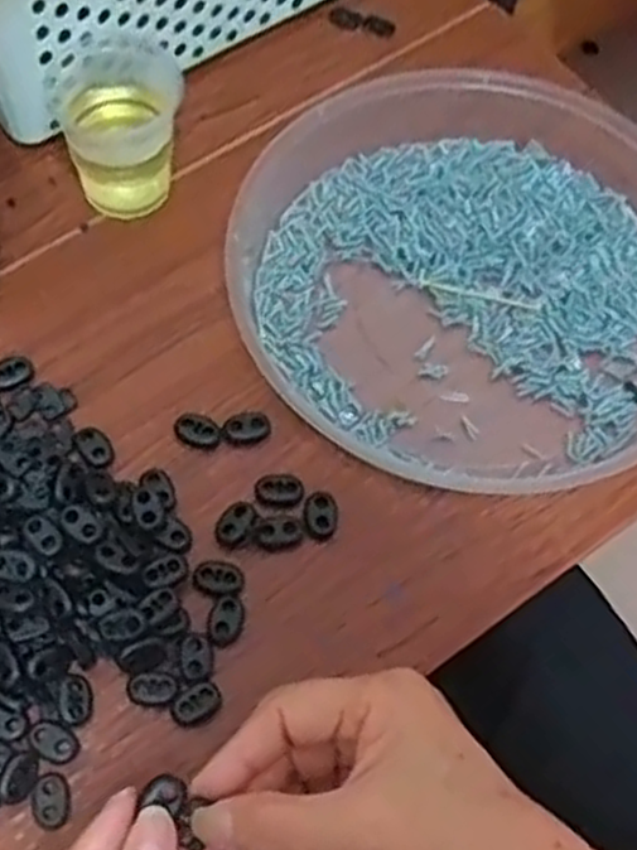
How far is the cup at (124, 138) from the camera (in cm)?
49.4
